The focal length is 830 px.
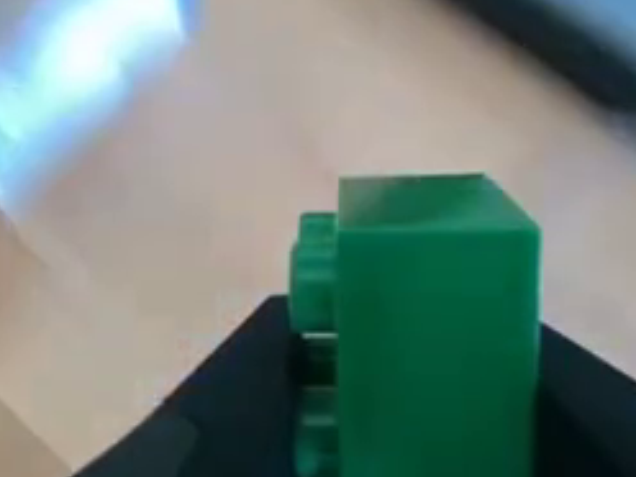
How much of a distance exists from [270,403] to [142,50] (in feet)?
0.849

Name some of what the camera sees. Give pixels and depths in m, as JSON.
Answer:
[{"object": "green block", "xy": [432, 370], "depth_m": 0.076}]

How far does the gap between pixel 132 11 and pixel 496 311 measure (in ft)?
0.845

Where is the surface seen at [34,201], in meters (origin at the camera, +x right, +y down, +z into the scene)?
(-0.102, -0.014, 0.293)

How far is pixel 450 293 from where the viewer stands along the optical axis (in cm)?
7.5

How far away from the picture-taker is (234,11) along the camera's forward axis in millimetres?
325

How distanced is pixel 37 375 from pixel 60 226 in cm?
5.3

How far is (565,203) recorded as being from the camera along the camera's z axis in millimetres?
297

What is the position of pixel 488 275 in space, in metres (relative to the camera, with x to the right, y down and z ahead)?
(0.015, 0.003, 0.075)

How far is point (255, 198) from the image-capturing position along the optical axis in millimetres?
296

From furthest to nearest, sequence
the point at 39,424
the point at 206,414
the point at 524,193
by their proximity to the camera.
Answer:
the point at 524,193, the point at 39,424, the point at 206,414

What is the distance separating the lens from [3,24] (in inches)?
12.59

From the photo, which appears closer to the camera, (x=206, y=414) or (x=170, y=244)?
(x=206, y=414)

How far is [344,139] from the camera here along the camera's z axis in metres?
0.305

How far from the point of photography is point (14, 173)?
296 millimetres

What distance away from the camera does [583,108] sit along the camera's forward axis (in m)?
0.313

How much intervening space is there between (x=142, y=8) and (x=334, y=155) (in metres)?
0.091

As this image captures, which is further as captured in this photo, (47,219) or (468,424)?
(47,219)
